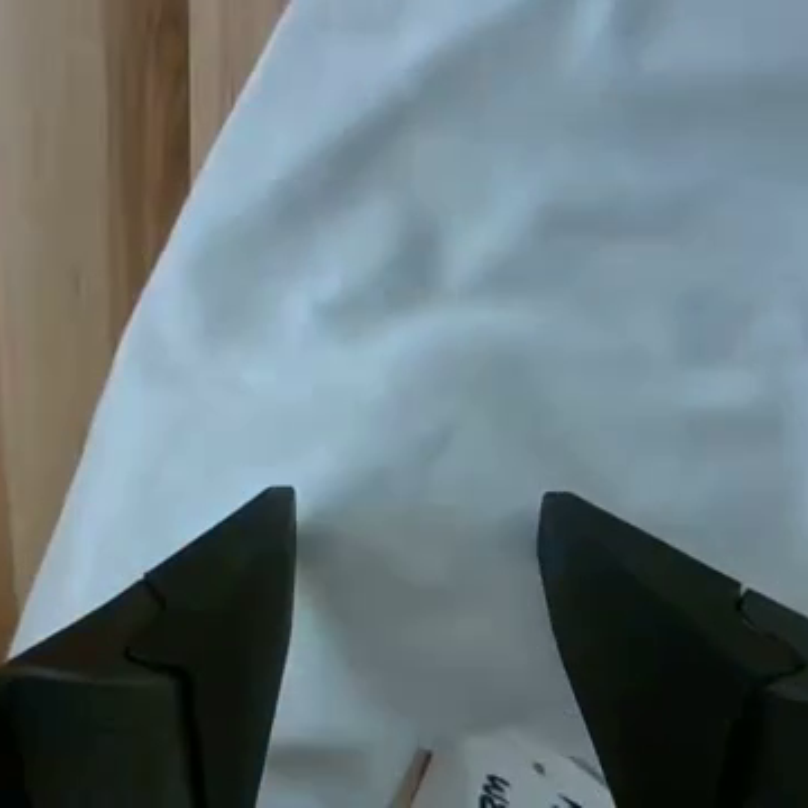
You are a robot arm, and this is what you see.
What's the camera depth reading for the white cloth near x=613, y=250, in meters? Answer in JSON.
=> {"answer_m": 0.118}
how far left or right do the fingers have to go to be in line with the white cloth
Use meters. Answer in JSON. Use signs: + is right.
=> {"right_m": 0.032}
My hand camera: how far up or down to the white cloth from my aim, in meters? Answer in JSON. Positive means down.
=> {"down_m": -0.039}
